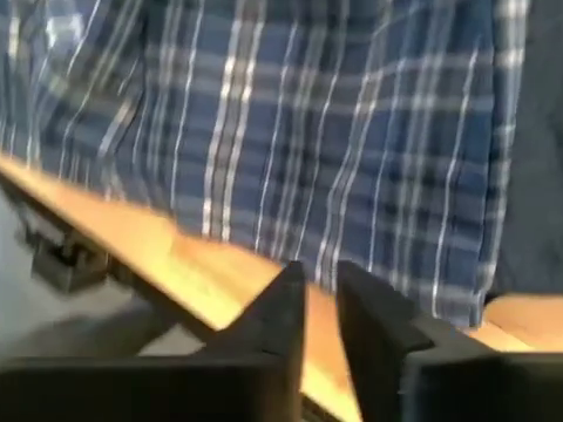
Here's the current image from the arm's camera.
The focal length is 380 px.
1. Distance from camera to point <81, 277>: does it exceed 46 cm?
(A) Yes
(B) No
B
2. How far is point <513, 118> away from point <428, 95>?
(A) 2.2 cm
(B) 4.2 cm
B
3. What is the depth value of point <419, 212>?
(A) 41.3 cm
(B) 21.1 cm
B
4. Straight-line distance, point <327, 118> to point <312, 326>?
(A) 15.4 cm
(B) 30.5 cm
A
5. distance from camera to point <327, 118>?
(A) 74.2 cm
(B) 35.2 cm
(C) 24.2 cm
(D) 51.1 cm
C
6. Is point <109, 118> nearer the camera than point <513, 118> is?
(A) Yes
(B) No
B
7. what is distance of point <312, 326> to the camera
(A) 29.0 cm
(B) 15.8 cm
A
